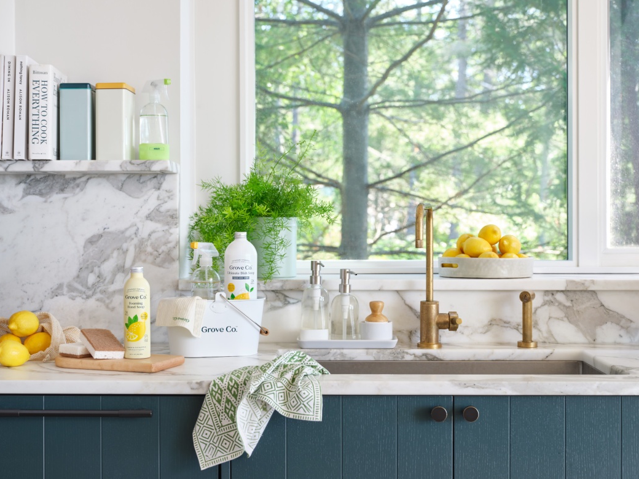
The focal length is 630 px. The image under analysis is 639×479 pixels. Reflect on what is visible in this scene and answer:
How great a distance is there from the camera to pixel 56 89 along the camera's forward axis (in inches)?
71.1

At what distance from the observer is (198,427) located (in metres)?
1.38

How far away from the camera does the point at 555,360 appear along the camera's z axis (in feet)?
5.99

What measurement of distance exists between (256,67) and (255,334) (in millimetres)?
981

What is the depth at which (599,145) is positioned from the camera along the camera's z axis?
6.93ft

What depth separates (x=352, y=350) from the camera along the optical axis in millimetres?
1823

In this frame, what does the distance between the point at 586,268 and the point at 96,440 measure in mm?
1590

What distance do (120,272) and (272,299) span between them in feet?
1.55

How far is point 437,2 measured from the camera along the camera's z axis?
2176 mm

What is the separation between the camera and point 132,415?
1402 millimetres

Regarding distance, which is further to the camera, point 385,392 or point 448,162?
point 448,162

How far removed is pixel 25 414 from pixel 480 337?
128 cm

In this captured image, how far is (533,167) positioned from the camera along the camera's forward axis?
7.09 feet

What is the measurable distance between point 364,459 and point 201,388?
1.30 ft

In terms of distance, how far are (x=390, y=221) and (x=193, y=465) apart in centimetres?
110

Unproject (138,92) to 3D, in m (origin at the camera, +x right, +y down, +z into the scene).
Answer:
(-0.55, -0.45, 1.93)

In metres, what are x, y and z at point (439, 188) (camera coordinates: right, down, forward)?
(0.41, -0.17, 2.18)

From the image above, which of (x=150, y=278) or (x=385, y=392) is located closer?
(x=385, y=392)

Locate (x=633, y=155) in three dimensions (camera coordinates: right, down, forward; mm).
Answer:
(1049, -282, 2129)

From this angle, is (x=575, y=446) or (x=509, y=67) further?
(x=509, y=67)

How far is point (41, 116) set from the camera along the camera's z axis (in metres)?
1.76

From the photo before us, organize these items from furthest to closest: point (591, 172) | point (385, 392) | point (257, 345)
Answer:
1. point (591, 172)
2. point (257, 345)
3. point (385, 392)

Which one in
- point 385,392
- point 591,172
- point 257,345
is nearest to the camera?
point 385,392
